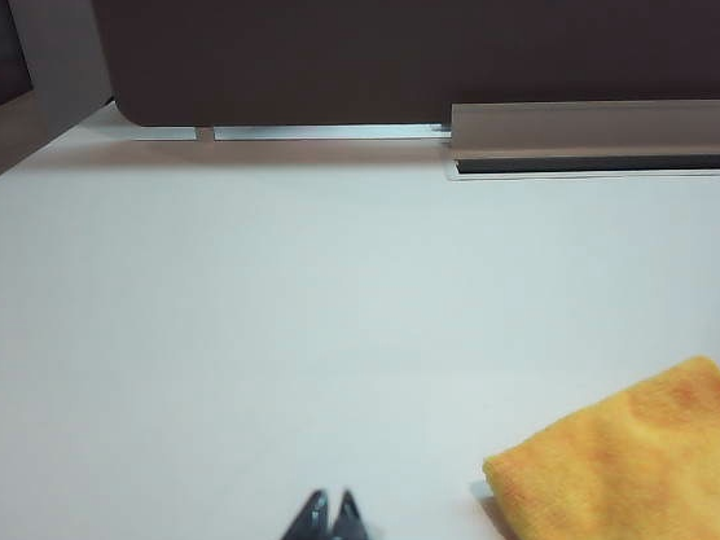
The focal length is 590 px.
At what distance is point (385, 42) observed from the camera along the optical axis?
70.6 centimetres

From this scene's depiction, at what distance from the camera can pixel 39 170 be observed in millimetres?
706

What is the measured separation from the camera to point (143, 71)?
74.4 centimetres

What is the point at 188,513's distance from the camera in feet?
0.90

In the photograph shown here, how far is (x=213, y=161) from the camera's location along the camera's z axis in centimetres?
71.9

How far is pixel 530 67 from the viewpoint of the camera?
0.71 metres

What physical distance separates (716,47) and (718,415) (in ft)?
1.90

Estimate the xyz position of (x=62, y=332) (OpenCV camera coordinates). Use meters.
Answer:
(-0.201, 0.042, 0.410)

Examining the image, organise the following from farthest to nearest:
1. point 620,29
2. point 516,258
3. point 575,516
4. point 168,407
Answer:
point 620,29
point 516,258
point 168,407
point 575,516

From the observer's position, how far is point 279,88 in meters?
0.74

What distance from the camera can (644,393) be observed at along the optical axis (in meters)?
0.29

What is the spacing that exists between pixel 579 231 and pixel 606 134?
0.26 meters

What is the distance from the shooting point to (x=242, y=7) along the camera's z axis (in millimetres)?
695

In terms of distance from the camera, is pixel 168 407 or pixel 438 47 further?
pixel 438 47

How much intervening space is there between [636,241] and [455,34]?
345 millimetres

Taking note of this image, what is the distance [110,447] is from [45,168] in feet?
1.66

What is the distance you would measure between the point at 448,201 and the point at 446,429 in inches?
12.65

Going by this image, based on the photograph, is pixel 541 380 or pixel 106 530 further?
pixel 541 380

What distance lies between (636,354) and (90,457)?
0.32m

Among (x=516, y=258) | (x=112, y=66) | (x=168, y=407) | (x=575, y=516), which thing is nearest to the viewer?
(x=575, y=516)

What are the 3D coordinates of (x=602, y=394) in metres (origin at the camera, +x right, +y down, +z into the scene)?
(0.140, 0.072, 0.332)

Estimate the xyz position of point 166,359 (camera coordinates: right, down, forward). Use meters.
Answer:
(-0.122, 0.057, 0.379)

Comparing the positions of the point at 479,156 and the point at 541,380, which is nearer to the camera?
the point at 541,380
